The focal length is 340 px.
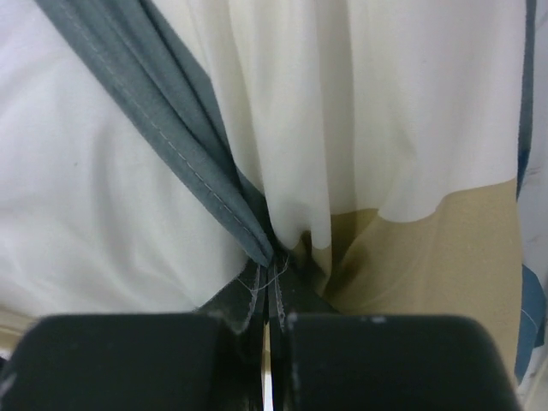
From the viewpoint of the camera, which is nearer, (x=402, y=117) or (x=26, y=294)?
(x=402, y=117)

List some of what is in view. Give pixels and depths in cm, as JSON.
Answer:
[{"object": "pillowcase", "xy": [172, 138], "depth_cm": 14.8}, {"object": "pillow", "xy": [86, 215], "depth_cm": 17.1}]

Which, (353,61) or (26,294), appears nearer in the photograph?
(353,61)

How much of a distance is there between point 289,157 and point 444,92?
6.6 centimetres

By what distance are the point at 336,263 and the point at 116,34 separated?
0.472 ft

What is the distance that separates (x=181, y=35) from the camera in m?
0.14

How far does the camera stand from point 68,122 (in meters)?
0.16

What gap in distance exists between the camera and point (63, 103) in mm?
159

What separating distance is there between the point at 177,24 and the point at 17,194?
4.64 inches

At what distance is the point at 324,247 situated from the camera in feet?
0.46

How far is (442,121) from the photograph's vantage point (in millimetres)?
132

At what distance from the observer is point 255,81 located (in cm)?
13.4

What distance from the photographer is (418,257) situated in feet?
0.49

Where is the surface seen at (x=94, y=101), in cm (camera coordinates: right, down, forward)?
(-8.5, -5.0, 15.8)

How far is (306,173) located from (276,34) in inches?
2.17

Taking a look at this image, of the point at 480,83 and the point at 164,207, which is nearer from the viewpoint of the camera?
the point at 480,83

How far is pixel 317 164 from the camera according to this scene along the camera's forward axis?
133mm

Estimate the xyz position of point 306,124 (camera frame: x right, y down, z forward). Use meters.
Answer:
(0.013, -0.032, 0.131)
